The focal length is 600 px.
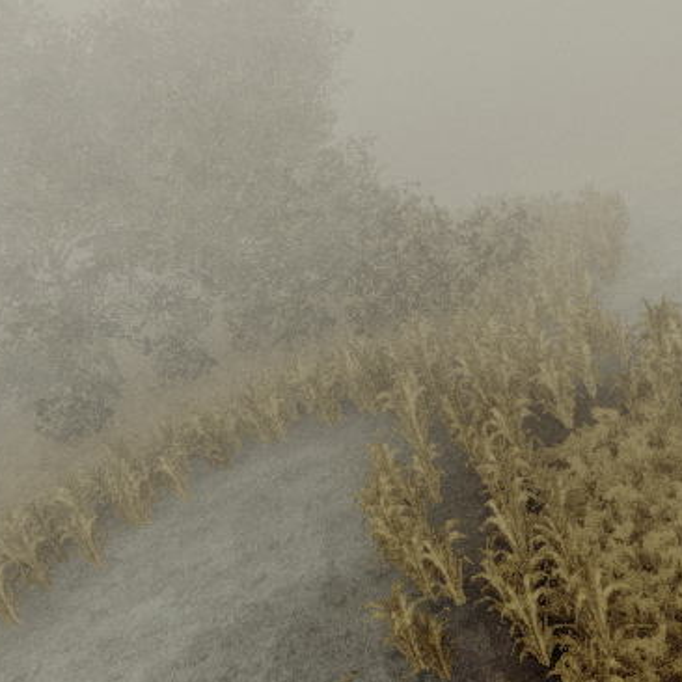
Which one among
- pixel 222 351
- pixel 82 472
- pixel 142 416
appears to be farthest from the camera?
pixel 222 351

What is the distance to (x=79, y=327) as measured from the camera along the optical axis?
75.3 ft

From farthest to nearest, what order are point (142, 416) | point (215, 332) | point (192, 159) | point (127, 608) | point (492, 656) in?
point (215, 332) → point (142, 416) → point (192, 159) → point (127, 608) → point (492, 656)

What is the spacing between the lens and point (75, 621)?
1306 cm

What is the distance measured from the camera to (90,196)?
25.4m

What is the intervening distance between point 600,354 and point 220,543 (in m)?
10.4

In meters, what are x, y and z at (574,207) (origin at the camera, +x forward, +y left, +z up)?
(26.08, -10.75, 6.13)

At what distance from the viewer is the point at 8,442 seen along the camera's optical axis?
1017 inches

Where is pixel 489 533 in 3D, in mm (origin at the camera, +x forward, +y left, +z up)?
(10464, -2642, -3351)

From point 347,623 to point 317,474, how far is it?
522cm

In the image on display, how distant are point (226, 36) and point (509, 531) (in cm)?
2245

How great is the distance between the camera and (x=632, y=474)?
372 inches

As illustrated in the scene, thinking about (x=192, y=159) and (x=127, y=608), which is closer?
(x=127, y=608)

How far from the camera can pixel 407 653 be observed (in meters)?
8.19

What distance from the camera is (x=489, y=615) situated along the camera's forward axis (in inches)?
349

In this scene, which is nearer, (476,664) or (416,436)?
(476,664)

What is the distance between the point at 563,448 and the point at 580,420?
6.11ft

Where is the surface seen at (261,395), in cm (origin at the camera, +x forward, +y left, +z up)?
(1689, 211, -147)

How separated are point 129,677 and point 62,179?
1769cm

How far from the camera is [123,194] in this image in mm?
23315

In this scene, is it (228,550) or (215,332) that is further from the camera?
(215,332)
